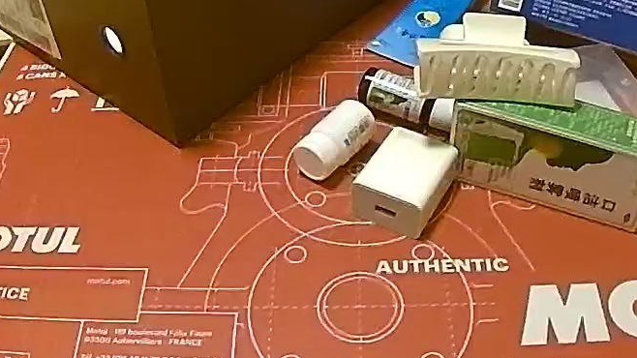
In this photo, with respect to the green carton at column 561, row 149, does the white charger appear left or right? Left.
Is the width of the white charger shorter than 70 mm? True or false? True.
